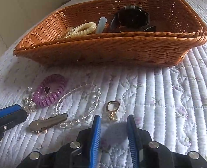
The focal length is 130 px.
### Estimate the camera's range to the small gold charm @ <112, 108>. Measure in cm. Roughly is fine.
14 cm

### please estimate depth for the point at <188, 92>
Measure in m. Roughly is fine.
0.13 m

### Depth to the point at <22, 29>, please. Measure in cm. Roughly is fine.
111 cm

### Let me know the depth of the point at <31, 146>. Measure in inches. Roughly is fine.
5 in

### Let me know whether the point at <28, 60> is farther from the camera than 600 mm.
No

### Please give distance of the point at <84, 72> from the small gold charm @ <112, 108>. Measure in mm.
77 mm

